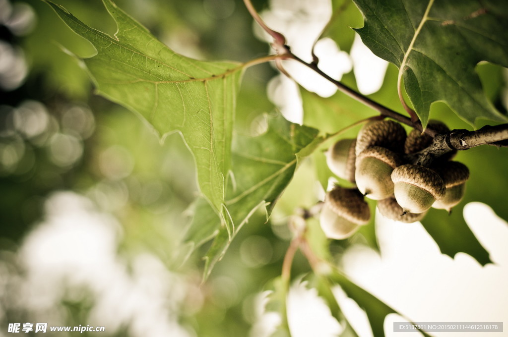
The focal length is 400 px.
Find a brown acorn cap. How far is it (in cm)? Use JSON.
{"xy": [420, 178], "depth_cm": 10.7}
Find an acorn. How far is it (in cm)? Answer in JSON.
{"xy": [416, 188], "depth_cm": 10.7}
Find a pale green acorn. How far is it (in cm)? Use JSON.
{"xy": [376, 172], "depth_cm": 11.5}
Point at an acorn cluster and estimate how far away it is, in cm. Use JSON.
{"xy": [388, 178], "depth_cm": 11.6}
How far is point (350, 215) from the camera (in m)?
0.13
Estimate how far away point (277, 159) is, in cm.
14.8
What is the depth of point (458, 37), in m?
0.10
